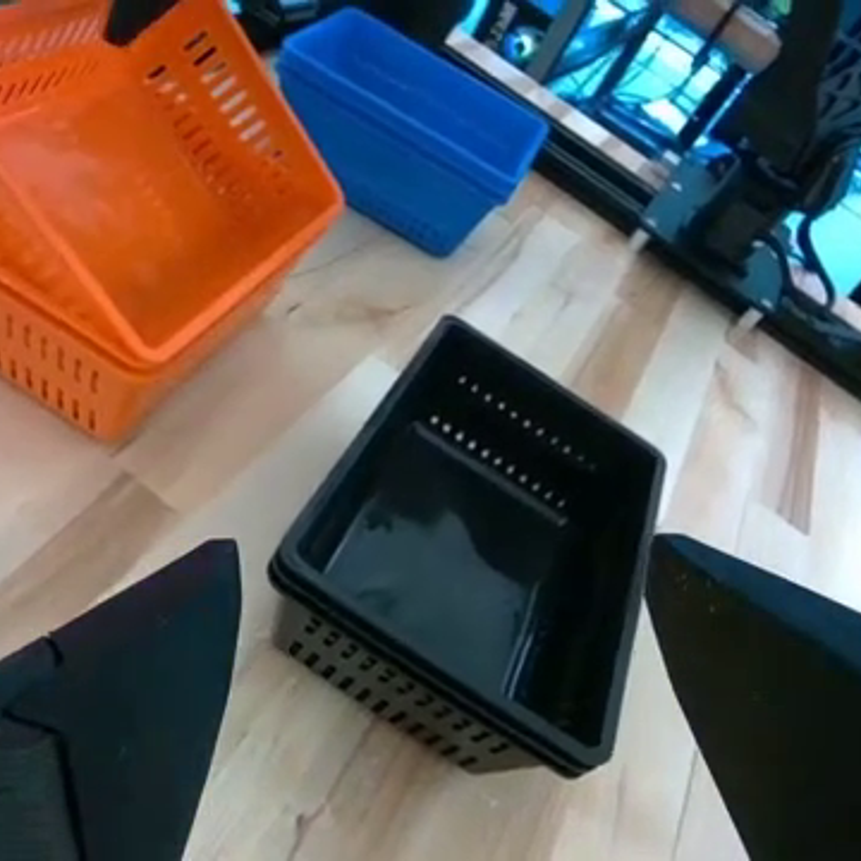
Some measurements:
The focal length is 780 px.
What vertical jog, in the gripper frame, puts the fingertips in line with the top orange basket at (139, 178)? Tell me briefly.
It's 4.7 cm up.
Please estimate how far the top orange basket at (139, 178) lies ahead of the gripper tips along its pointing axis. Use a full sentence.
The along-axis distance from the fingertips to the top orange basket at (139, 178) works out to 27.0 cm.
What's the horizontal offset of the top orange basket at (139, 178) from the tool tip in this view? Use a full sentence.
With respect to the gripper tips, the lateral displacement of the top orange basket at (139, 178) is 11.6 cm to the left.
